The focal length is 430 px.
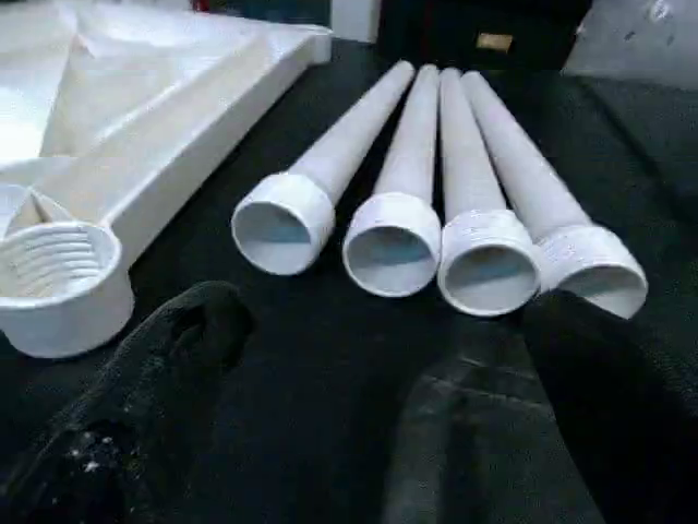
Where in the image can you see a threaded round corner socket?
(55, 263)

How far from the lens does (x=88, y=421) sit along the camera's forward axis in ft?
0.208

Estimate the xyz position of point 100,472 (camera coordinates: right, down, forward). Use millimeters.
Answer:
(-35, 29, 60)

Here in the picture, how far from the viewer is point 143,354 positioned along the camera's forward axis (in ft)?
0.247

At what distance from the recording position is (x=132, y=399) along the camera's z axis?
0.068 meters

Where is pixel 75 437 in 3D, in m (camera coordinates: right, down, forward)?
(-0.039, 0.025, 0.061)

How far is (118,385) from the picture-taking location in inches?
2.72

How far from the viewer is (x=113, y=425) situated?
64 mm

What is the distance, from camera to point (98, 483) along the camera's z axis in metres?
0.059

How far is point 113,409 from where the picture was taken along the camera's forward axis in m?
0.066

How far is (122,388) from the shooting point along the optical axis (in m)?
0.069
